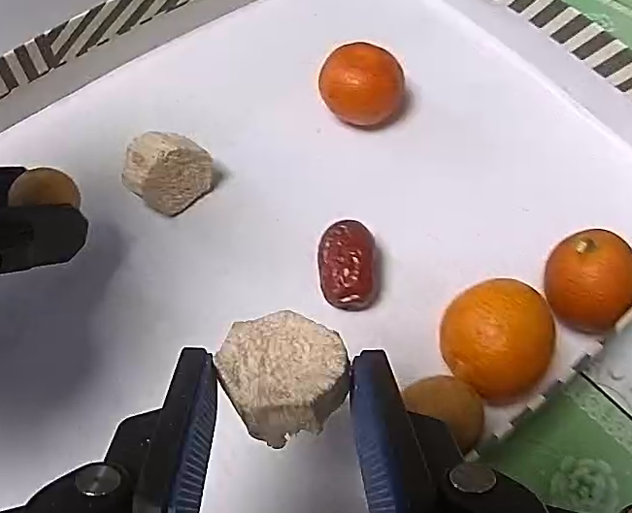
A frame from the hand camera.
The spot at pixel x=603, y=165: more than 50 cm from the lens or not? no
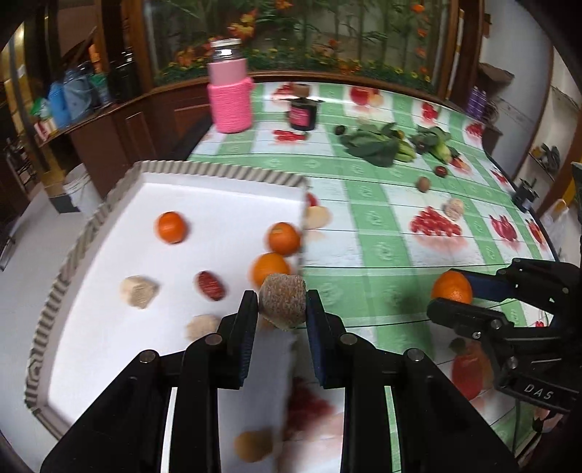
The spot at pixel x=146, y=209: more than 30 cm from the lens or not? no
